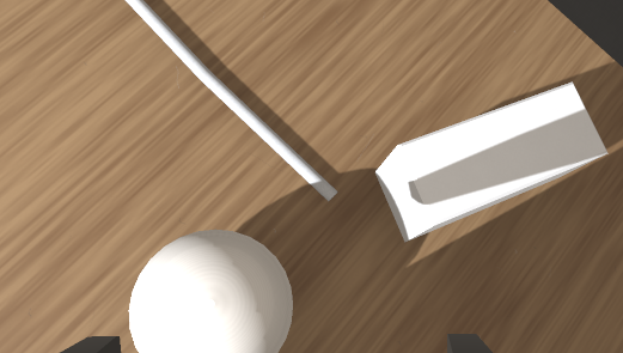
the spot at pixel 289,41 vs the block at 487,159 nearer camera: The block at 487,159
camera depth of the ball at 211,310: 195 mm
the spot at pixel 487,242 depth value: 270 mm
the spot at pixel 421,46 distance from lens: 292 mm
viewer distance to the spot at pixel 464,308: 261 mm
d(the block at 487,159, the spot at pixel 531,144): 21 mm
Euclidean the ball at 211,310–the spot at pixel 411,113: 139 mm
